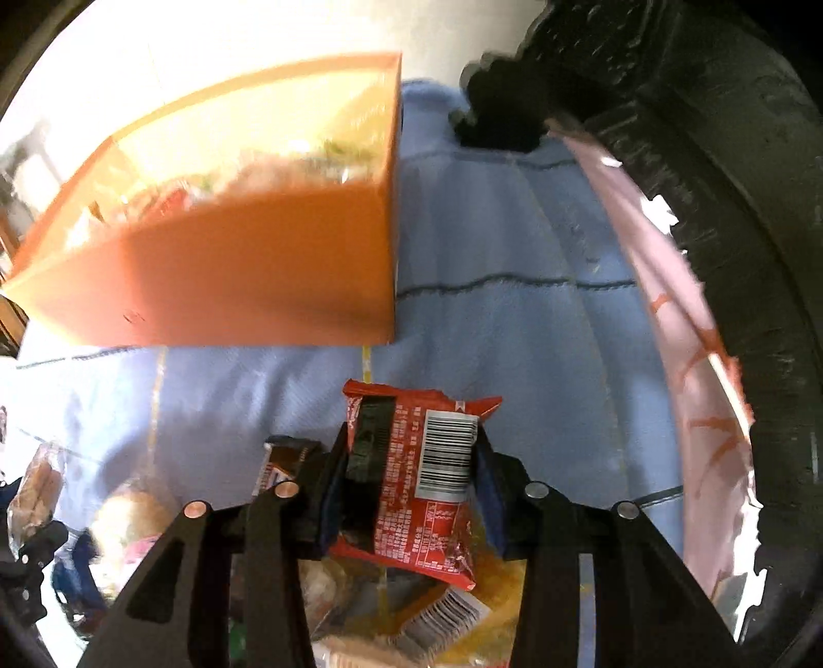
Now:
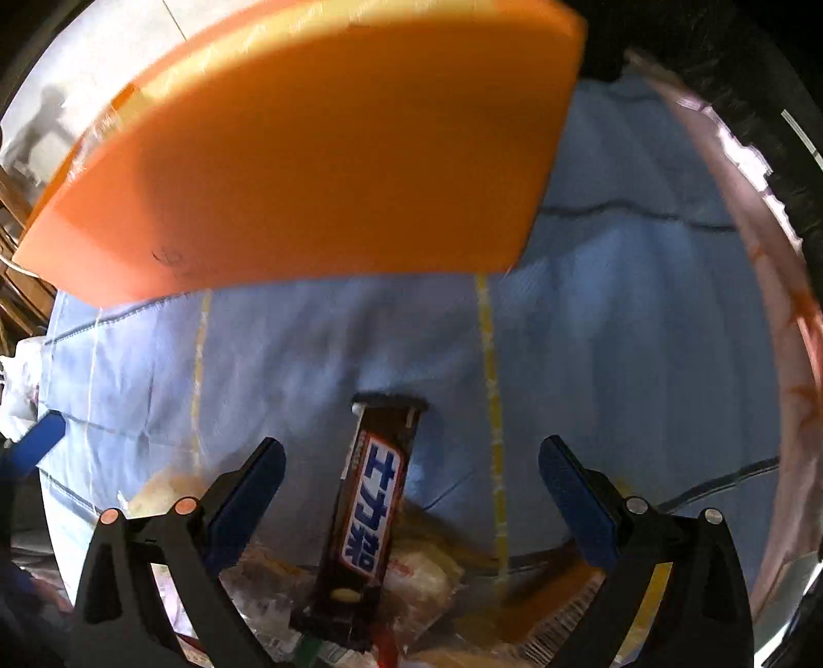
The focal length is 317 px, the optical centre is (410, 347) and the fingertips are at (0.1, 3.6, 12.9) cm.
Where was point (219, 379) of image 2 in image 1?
[170, 419]
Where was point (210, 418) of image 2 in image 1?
[163, 447]
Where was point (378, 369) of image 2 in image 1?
[286, 418]
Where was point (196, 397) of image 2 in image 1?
[153, 431]
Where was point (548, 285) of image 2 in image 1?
[421, 353]
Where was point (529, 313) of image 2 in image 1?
[402, 376]
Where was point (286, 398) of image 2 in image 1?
[219, 436]
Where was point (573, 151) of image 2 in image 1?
[467, 229]
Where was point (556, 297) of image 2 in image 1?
[428, 362]
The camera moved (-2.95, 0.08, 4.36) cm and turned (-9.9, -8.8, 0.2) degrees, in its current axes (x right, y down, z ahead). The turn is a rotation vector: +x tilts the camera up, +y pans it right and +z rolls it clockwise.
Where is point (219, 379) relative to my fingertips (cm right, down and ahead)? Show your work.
Same point in image 1: (170, 419)
Lens distortion: too large to triangulate
Depth ≈ 15.0 cm
Right of the camera ≈ -10.4 cm
Down from the camera ≈ 1.7 cm
Offset = (right, down, depth) − fingertips = (-10.4, 1.7, 15.0) − (0.1, 3.6, 12.9) = (-10.5, -1.9, 2.1) cm
Between the fingers? no
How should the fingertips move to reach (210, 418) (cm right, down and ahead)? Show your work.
Same point in image 1: (163, 447)
Lens distortion: too large to triangulate
Depth ≈ 14.5 cm
Right of the camera ≈ -11.0 cm
Down from the camera ≈ 3.8 cm
Offset = (right, down, depth) − fingertips = (-11.0, 3.8, 14.5) − (0.1, 3.6, 12.9) = (-11.1, 0.2, 1.6) cm
Between the fingers? no
